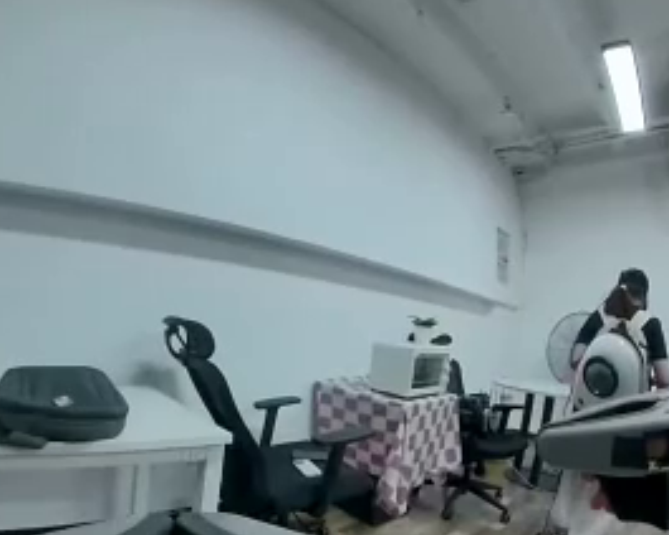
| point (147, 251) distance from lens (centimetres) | 151.3 |
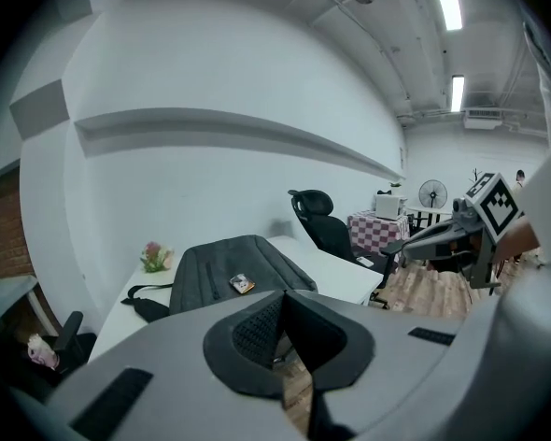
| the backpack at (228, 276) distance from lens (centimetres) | 38.1 |
